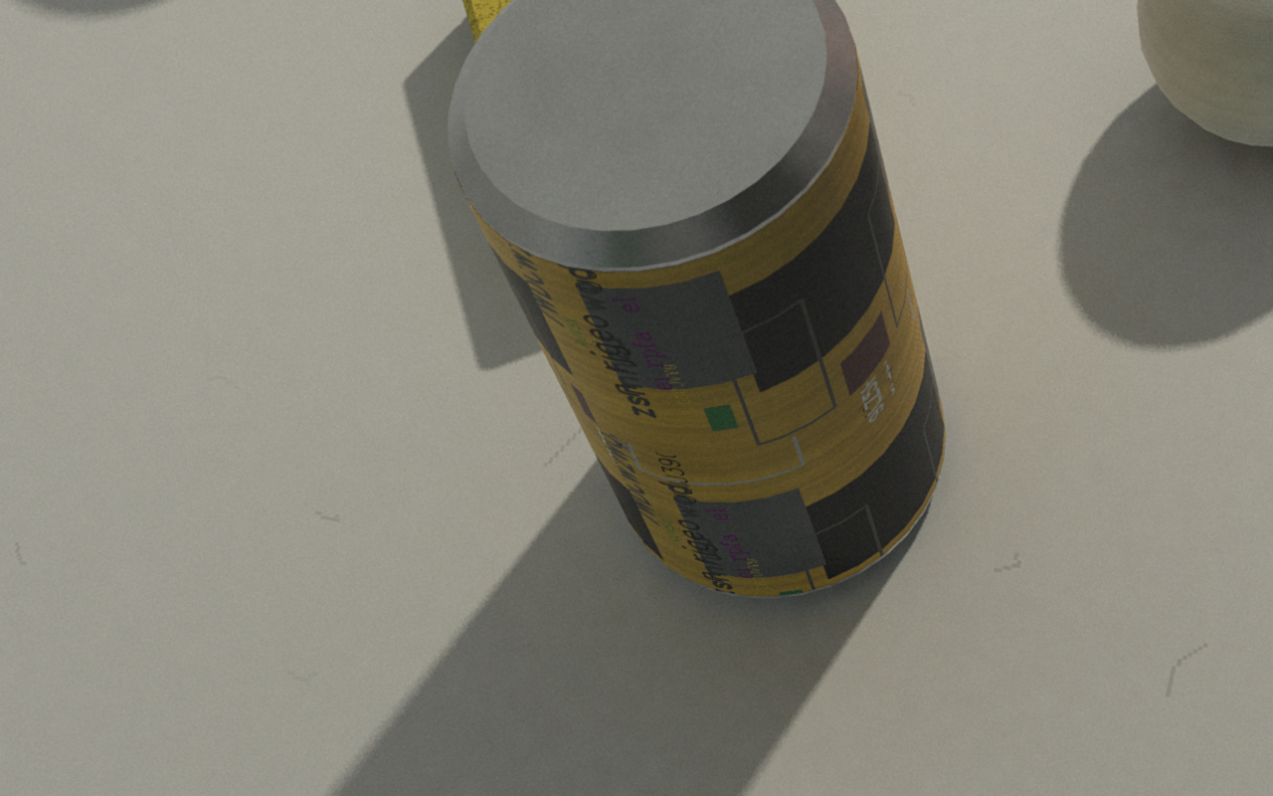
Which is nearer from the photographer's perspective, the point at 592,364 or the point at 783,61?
the point at 783,61

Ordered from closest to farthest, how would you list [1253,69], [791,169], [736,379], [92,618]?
1. [791,169]
2. [736,379]
3. [1253,69]
4. [92,618]

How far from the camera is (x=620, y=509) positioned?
46.7 cm

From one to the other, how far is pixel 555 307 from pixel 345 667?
124 millimetres

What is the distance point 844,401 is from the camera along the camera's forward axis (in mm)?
397

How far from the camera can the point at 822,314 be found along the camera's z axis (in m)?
0.38

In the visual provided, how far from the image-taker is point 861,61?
1.677ft

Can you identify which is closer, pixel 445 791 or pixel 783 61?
pixel 783 61

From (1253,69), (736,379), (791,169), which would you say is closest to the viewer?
(791,169)

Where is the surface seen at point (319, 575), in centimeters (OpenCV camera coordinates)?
(-6.5, 3.6, 47.6)

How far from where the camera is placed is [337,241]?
0.52 meters

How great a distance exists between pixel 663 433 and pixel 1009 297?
0.11m

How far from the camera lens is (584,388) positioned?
39.4 cm

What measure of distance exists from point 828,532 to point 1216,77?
0.12 m

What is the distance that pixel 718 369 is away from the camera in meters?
0.38

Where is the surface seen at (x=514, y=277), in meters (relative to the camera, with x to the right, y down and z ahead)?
(-0.020, -0.019, 0.373)

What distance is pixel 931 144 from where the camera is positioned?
495 millimetres

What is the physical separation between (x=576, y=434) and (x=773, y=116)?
139 mm

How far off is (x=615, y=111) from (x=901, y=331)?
2.90 inches

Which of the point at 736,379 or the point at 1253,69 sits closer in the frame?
the point at 736,379

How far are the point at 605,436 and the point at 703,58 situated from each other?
77mm

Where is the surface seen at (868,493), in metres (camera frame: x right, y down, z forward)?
(0.042, 0.017, 0.423)

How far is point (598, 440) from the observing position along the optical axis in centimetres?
41.6
